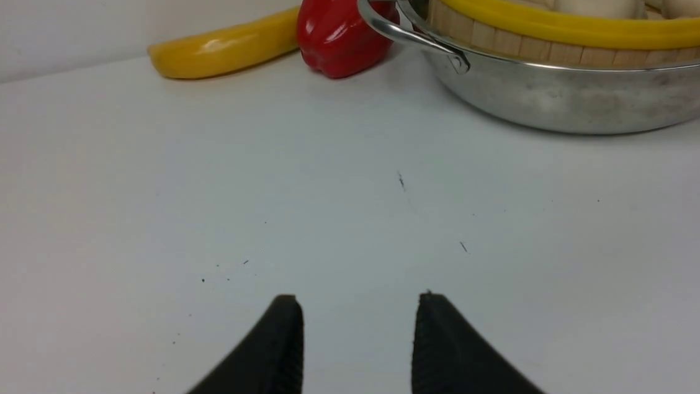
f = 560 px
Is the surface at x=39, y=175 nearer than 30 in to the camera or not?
yes

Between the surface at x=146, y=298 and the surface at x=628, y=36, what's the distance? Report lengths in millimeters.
about 291 mm

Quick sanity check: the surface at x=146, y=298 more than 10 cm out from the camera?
yes

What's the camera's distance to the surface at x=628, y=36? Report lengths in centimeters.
about 30.5 cm

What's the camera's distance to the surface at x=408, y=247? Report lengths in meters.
about 0.307 m

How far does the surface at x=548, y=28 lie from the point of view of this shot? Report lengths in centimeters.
about 31.9 cm

